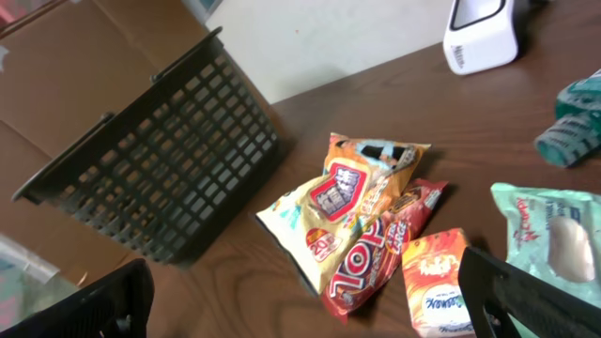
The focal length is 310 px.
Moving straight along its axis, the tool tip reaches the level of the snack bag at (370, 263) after 15.3 centimeters.
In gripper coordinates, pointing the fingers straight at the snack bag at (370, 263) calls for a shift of 6.8 centimeters right and 13.1 centimeters down.
